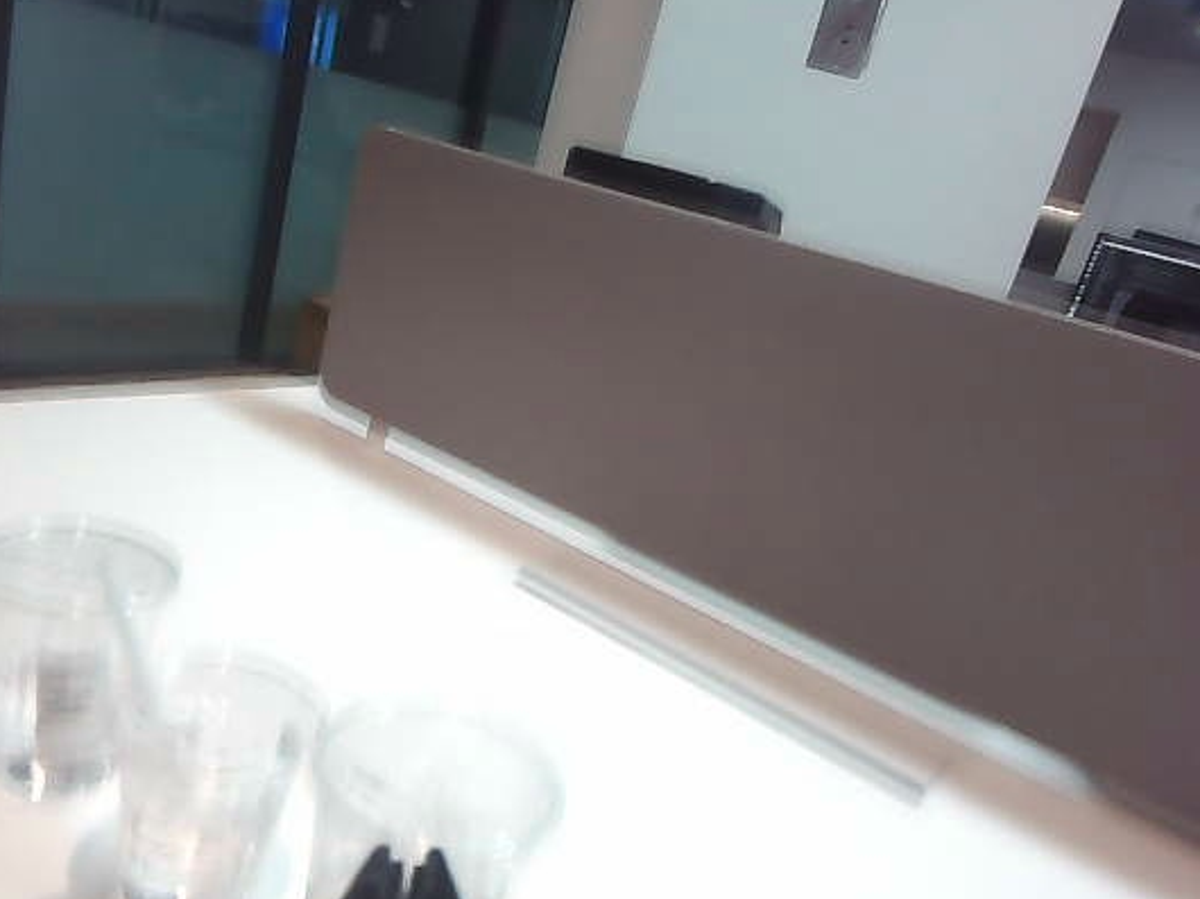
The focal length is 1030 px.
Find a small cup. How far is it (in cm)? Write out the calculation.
Location: (213, 755)
Endpoints: (121, 759), (274, 822)
Apparent size = √((274 − 121)² + (822 − 759)²) = 165 px
Actual size ≈ 6.9 cm
Depth = focal length × actual size ÷ apparent size = 1030 × 6.9 ÷ 165 = 43.1 cm
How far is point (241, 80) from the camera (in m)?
3.27
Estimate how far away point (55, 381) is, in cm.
316.4
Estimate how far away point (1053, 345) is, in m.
0.76
